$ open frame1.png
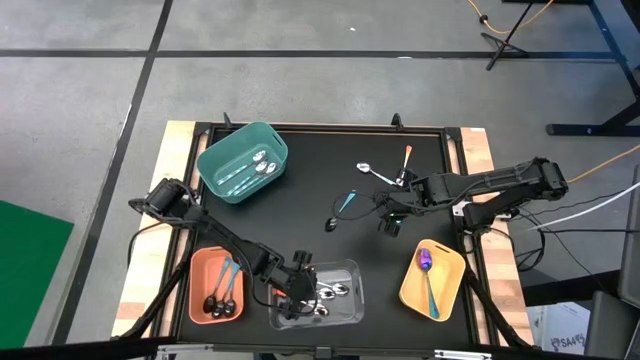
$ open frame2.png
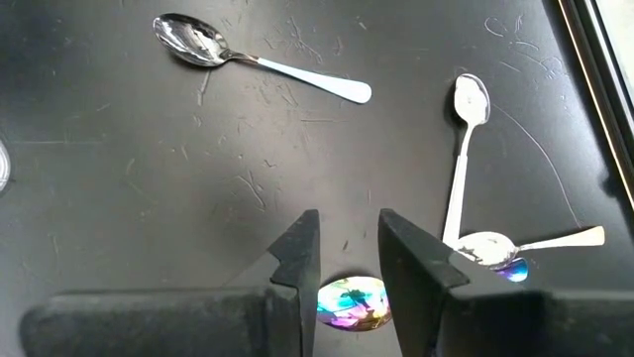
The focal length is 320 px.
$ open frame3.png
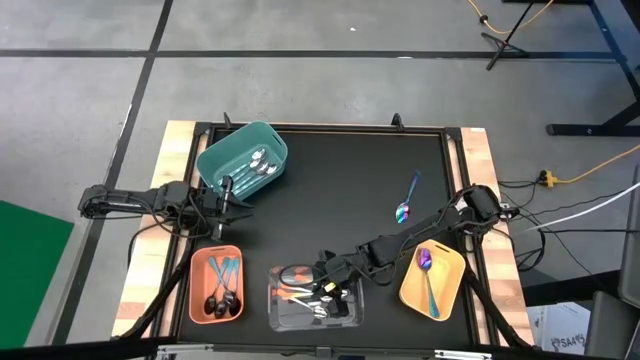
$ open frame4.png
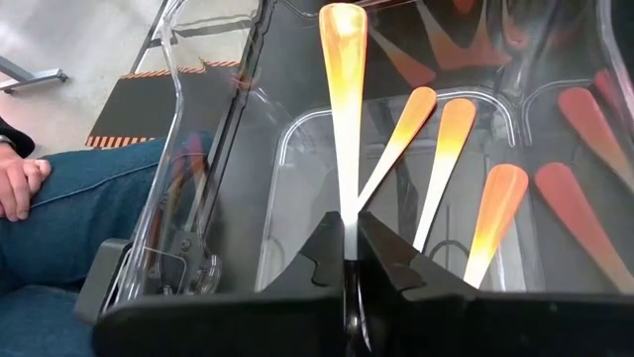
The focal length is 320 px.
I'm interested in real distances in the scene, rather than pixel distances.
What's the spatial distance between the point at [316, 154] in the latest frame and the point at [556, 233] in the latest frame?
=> Approx. 5.7 inches
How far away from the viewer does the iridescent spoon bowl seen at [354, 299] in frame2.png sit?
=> Approx. 10.0 inches
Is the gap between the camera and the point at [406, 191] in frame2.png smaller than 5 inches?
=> No
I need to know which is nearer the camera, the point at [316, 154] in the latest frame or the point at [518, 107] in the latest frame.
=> The point at [518, 107] in the latest frame
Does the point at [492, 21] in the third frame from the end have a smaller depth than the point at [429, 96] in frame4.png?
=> No
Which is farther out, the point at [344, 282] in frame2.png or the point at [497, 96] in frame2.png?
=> The point at [497, 96] in frame2.png
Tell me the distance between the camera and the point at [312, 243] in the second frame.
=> Approx. 3.2 inches
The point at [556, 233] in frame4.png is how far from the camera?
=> Approx. 6.1 inches
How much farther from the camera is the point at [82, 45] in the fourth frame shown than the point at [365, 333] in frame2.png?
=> 71.9 inches
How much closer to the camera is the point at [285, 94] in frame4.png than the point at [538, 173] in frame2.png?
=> 1.8 inches
